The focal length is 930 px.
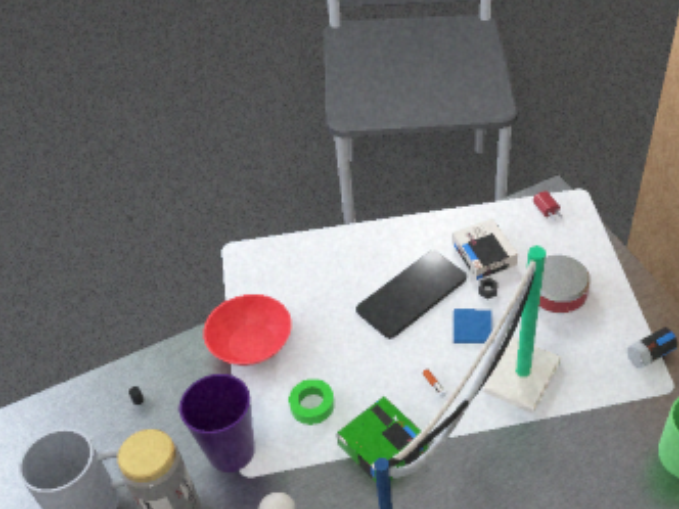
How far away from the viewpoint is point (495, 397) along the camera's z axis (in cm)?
118.1

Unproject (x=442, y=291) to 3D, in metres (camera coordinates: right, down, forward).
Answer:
(0.147, 0.053, 1.296)

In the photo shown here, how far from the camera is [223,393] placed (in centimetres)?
113.3

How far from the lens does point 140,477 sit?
1002mm

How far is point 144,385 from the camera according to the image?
1.25 metres

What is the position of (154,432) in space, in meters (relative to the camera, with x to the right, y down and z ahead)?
(-0.192, 0.190, 1.033)

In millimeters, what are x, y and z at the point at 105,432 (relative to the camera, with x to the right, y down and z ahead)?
(-283, 221, 1209)

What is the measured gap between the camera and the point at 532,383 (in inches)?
46.25

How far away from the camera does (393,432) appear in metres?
1.13

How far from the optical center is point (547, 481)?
110.0cm

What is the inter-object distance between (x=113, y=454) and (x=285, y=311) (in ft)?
0.96

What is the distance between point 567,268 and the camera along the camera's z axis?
1268 mm

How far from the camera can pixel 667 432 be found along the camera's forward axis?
3.481ft
